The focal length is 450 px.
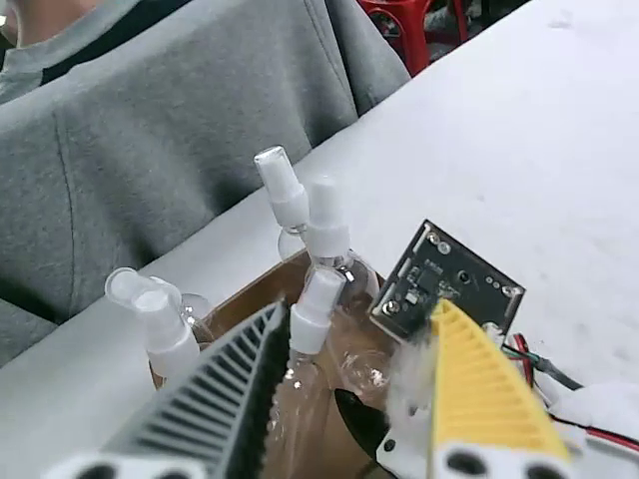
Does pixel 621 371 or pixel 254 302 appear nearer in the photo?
pixel 621 371

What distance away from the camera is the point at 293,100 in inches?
19.81

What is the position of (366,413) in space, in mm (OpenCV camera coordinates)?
(23, 84, 222)

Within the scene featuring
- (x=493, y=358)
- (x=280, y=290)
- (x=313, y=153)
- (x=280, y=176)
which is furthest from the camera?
(x=313, y=153)

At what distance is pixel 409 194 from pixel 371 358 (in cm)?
17.6

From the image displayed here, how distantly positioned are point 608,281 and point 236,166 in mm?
360

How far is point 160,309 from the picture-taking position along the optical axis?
0.702 feet

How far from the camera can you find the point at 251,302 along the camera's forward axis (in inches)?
14.37

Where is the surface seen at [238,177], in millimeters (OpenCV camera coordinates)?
(-91, -72, 501)

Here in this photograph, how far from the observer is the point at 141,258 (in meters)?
0.490

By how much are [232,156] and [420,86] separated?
257mm

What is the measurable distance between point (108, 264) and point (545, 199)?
0.425 m

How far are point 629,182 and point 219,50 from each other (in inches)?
14.69

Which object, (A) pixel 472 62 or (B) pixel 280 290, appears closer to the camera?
(B) pixel 280 290

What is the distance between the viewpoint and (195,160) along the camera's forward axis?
1.521ft

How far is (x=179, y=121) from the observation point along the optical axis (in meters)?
0.435

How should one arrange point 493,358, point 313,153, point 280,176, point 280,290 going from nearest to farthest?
point 493,358
point 280,176
point 280,290
point 313,153

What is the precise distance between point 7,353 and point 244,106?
1.167 feet

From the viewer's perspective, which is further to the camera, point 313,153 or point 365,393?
point 313,153

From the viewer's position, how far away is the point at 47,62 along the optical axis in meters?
0.429

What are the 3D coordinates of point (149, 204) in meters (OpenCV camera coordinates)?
(-0.173, -0.038, 0.457)

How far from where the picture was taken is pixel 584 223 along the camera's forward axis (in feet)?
1.133

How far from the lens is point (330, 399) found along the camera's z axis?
1.016 ft
